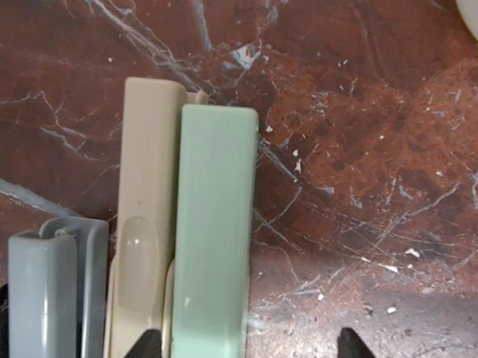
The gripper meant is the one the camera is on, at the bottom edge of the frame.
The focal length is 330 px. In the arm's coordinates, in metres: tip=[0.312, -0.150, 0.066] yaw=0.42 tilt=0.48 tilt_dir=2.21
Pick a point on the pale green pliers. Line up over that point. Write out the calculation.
Pale green pliers: at (209, 277)
Where the gripper would land: (261, 279)
Error right in the image: about -0.017 m
Error up in the image: about 0.011 m
Image right, in the arm's axes = (cos(yaw), sin(yaw)) = (cos(0.42), sin(0.42)) = (0.913, 0.408)
Image up, in the arm's axes = (-sin(yaw), cos(yaw)) = (-0.408, 0.913)
Move = error right * image right + error up * image up = -0.017 * (0.913, 0.408) + 0.011 * (-0.408, 0.913) = (-0.020, 0.003) m
Goal = tip + move = (0.312, -0.150) + (-0.020, 0.003) = (0.292, -0.147) m
Distance to move = sqrt((-0.020)^2 + 0.003^2) = 0.02022 m
Already lined up (within 0.02 m)? 0.02022 >= 0.02, so no
